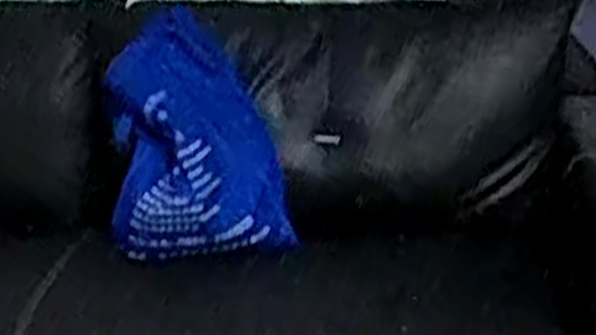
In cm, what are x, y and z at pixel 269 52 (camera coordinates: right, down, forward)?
(-5.6, -22.5, 206.1)

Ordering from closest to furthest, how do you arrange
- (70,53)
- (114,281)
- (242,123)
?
(114,281), (242,123), (70,53)

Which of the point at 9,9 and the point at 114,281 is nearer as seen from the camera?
the point at 114,281

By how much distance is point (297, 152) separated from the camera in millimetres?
2031

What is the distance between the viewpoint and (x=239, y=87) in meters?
1.95

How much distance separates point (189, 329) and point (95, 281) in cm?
18.1

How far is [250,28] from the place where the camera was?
1998 millimetres

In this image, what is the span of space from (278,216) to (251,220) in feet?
0.30

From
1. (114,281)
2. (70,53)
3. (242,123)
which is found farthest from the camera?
(70,53)

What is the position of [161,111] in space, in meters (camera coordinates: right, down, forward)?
(-0.226, -0.093, 1.738)

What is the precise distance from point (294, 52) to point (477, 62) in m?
0.35

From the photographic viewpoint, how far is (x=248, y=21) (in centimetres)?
201.1

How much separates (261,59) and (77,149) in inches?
17.55

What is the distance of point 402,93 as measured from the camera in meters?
2.19

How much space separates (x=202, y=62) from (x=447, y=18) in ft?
1.55

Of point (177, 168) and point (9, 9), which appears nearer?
point (177, 168)

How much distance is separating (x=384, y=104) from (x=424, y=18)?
0.836 feet

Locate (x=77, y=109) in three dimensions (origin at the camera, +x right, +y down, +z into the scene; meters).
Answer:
(-0.448, -0.117, 2.131)

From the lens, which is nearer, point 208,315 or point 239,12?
point 208,315

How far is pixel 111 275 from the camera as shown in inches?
65.41

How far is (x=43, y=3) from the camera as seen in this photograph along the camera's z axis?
207.4 cm

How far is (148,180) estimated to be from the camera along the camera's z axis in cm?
173.0

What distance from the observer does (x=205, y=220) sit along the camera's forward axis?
1679mm
